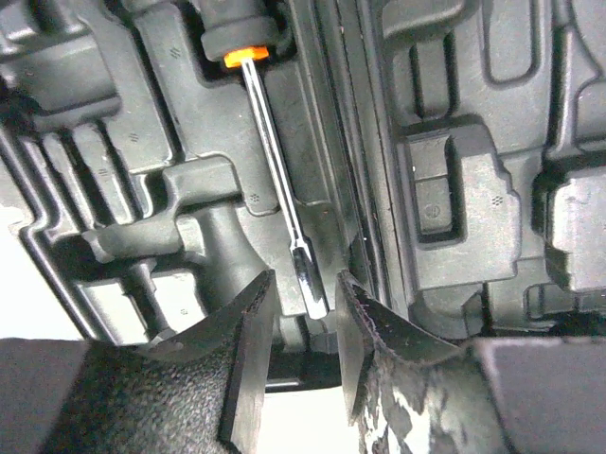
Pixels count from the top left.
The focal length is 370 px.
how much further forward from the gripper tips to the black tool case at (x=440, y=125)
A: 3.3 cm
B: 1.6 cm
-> A
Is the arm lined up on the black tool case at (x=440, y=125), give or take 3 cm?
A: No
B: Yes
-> A
